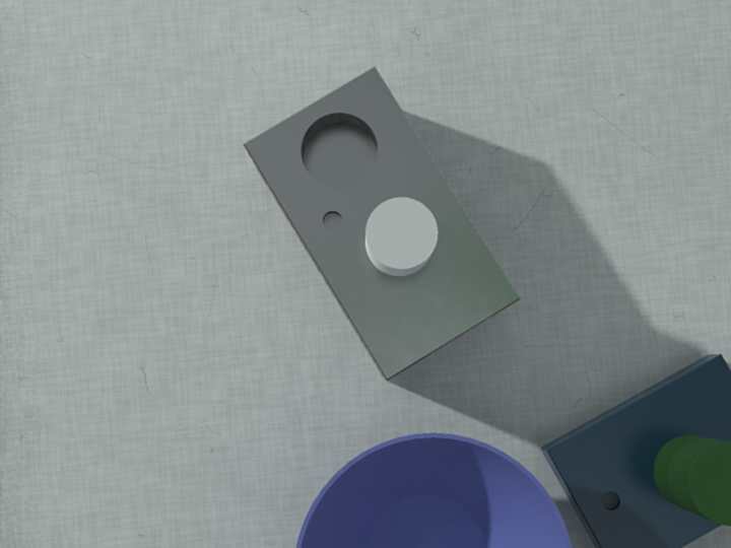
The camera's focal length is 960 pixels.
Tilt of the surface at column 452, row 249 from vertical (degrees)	90°
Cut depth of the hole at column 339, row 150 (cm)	1.4 cm
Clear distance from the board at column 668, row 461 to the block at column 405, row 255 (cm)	5.5 cm
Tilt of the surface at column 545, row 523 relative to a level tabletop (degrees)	63°
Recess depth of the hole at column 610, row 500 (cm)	0.3 cm
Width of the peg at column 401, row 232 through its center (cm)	2.4 cm
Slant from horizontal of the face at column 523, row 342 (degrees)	0°
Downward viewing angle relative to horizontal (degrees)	84°
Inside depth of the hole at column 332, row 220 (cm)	0.5 cm
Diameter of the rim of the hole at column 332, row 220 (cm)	0.7 cm
